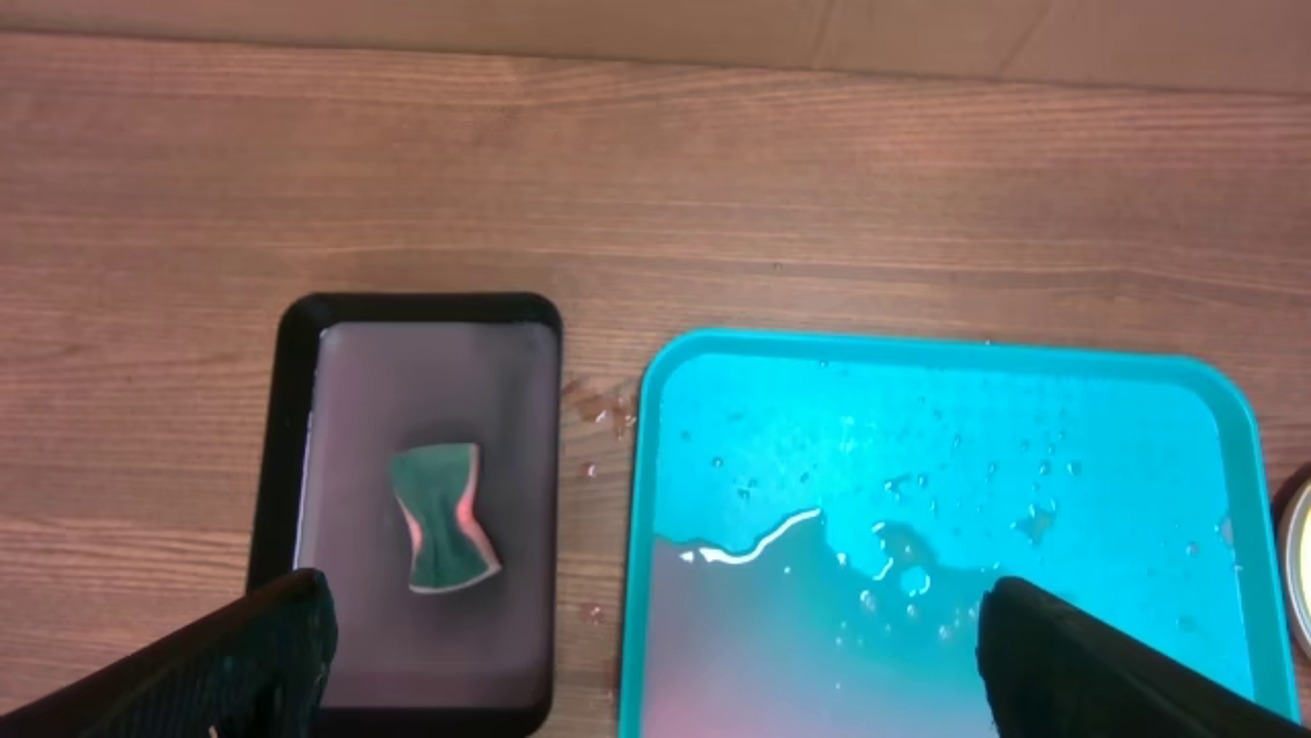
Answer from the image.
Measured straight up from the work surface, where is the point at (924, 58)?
~0.020 m
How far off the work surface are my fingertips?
~0.353 m
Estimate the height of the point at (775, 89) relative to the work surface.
~0.000 m
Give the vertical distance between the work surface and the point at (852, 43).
~0.030 m
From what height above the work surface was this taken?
~0.454 m
